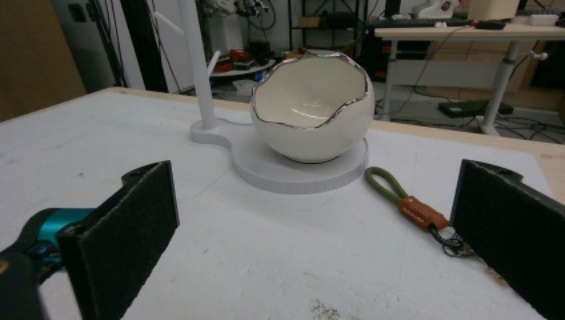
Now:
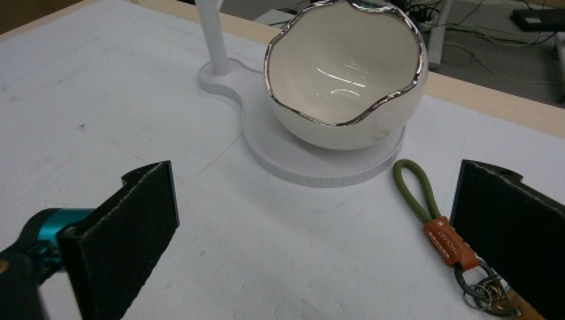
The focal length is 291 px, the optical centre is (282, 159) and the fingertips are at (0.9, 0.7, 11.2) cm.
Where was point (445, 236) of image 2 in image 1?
[417, 207]
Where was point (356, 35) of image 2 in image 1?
[317, 79]
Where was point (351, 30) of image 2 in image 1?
[312, 75]
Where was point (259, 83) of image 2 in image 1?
[244, 130]
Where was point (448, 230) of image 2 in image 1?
[418, 204]
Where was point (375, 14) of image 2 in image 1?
[327, 58]
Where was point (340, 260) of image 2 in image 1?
[333, 240]
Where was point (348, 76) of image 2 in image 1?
[315, 113]
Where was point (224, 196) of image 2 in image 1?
[221, 208]
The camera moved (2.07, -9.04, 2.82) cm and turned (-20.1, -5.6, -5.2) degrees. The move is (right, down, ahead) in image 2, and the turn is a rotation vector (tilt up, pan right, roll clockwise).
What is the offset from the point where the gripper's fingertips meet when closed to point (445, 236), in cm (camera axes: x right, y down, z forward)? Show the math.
In image 1: (417, 207)
Lens distortion: small
Without the rotation = (417, 207) rotated by (20.1, 5.6, 5.2) degrees = (452, 118)
Shift in y = 118 - 236 = -118 px
Pixels from centre = 118 - 159 = -41 px
Depth = (focal length · move down - pixels from centre · move ahead) / shift = (291 · (-9.04) - (-41) · 2.82) / (-118) = (-2630.64 - (-115.62)) / (-118) = -2515.02 / (-118) = 21.3 cm
Right of the camera ≈ 12.1 cm
Down from the camera ≈ 5.7 cm
From the fingertips = (right, down, depth) - fingertips = (12.1, 5.7, 21.3) - (0.9, 0.7, 11.2) = (11.2, 5.0, 10.1) cm
If I closed now, would that point be between the fingertips? no
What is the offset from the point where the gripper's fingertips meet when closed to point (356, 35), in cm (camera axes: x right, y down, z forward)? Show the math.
In image 1: (317, 79)
Lens distortion: small
Without the rotation = (317, 79) rotated by (20.1, 5.6, 5.2) degrees = (370, -45)
Shift in y = -45 - 35 = -80 px
Pixels from centre = -45 - 159 = -204 px
Depth = (focal length · move down - pixels from centre · move ahead) / shift = (291 · (-9.04) - (-204) · 2.82) / (-80) = (-2630.64 - (-575.28)) / (-80) = -2055.36 / (-80) = 25.7 cm
Right of the camera = (x - centre x) · depth / focal length = (356 - 282) · 25.7 / 291 = 6.5 cm
Down from the camera = (y - centre y) · depth / focal length = (35 - 159) · 25.7 / 291 = -11.0 cm
From the fingertips = (right, down, depth) - fingertips = (6.5, -11.0, 25.7) - (0.9, 0.7, 11.2) = (5.6, -11.7, 14.5) cm
If I closed now, would that point be between the fingertips? no
